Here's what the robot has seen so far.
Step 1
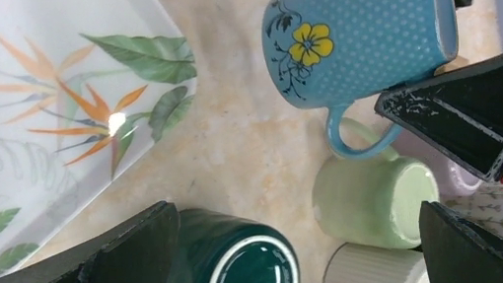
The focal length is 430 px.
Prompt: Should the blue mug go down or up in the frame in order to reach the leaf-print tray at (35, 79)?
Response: Down

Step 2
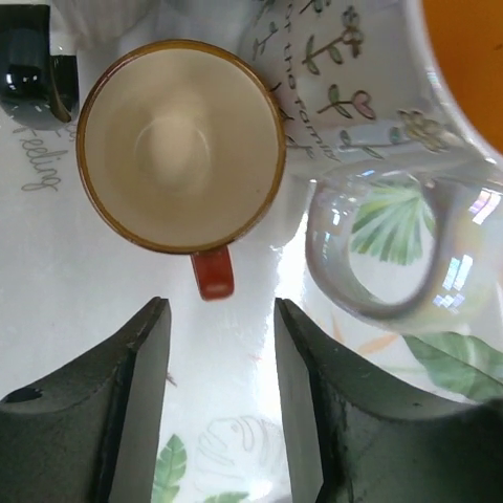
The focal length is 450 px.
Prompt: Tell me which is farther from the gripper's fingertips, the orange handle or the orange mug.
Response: The orange mug

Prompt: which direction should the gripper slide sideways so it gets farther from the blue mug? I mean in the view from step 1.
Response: Left

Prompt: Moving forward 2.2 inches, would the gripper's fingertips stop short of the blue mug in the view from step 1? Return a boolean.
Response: True

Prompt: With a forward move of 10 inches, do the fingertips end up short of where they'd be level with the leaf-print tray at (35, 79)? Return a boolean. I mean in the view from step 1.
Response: False

